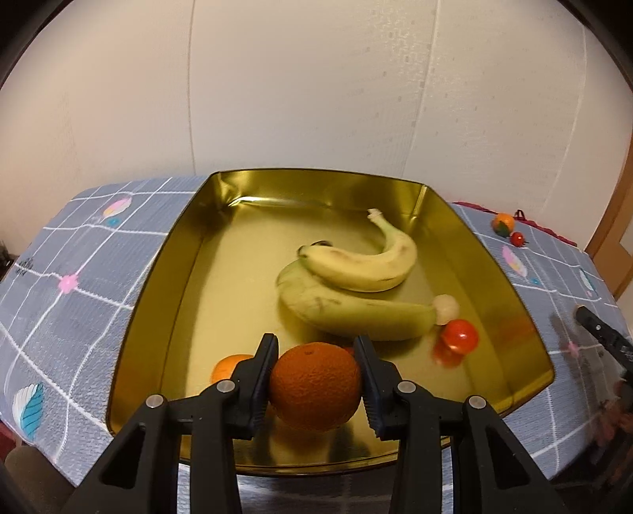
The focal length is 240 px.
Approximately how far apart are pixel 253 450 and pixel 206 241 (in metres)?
0.204

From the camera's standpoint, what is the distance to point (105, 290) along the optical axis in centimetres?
17.8

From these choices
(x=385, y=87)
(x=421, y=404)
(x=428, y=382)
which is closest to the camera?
(x=421, y=404)

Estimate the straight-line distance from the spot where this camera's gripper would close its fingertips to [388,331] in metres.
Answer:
0.057

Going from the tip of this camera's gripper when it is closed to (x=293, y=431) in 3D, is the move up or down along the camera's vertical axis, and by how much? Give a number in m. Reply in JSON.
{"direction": "down", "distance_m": 0.059}

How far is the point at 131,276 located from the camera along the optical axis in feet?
0.645

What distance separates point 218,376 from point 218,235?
0.171 metres

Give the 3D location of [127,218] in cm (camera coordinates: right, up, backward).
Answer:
(-26.9, 8.3, -26.7)

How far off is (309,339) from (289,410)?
0.298 feet

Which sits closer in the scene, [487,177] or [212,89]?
[212,89]

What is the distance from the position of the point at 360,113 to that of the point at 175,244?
340mm

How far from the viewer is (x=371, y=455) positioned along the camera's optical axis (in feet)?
0.379

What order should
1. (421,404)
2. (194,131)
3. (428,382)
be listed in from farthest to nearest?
(194,131), (428,382), (421,404)

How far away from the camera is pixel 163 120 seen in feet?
1.062

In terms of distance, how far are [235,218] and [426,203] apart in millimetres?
243

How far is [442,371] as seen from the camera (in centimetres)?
15.9

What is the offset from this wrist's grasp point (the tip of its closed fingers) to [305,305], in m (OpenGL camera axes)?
(-0.006, 0.014, -0.032)

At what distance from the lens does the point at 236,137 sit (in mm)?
363

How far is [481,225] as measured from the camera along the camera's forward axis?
344 millimetres

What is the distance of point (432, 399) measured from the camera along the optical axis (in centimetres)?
7.0

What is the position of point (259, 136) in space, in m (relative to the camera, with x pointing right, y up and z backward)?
(-0.094, 0.240, -0.363)

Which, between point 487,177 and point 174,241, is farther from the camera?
point 487,177

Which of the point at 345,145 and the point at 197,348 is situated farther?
the point at 345,145

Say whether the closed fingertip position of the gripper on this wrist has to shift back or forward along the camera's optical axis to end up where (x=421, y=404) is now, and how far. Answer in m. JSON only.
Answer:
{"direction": "back", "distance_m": 0.062}

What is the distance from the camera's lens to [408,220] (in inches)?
12.08

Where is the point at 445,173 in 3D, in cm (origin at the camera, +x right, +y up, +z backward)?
(24.8, 19.2, -38.2)

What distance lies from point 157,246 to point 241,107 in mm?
271
